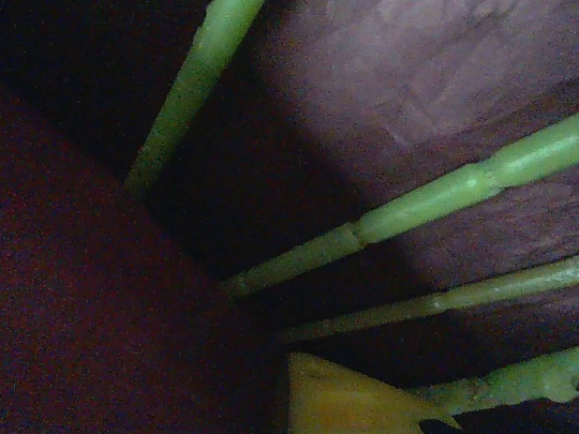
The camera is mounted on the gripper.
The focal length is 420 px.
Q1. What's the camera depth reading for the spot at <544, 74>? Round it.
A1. Maybe 5 centimeters.

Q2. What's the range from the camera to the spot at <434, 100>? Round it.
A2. The spot at <434, 100> sits about 6 centimeters away.

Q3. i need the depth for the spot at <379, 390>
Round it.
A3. Looks like 7 centimeters.

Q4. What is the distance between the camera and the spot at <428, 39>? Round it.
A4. Approximately 5 centimeters.

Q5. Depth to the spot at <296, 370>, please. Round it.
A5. I'd estimate 8 centimeters.

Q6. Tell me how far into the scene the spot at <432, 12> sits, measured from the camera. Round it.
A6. I'd say 5 centimeters.

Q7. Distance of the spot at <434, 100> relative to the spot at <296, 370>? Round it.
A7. Roughly 5 centimeters.

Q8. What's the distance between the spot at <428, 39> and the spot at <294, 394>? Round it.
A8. Around 6 centimeters.

